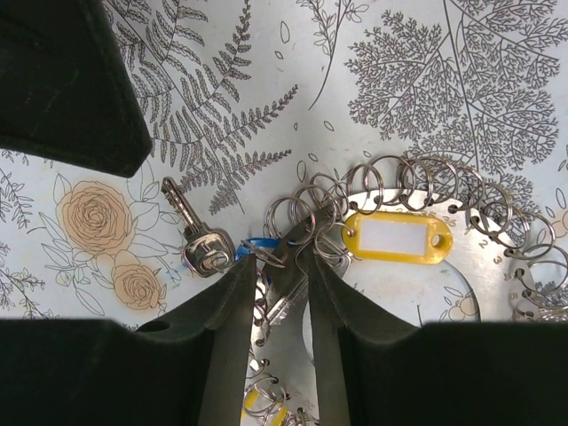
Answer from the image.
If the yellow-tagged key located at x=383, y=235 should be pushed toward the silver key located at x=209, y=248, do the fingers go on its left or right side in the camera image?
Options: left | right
right
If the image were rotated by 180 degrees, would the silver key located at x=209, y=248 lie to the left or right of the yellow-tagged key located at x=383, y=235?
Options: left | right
right
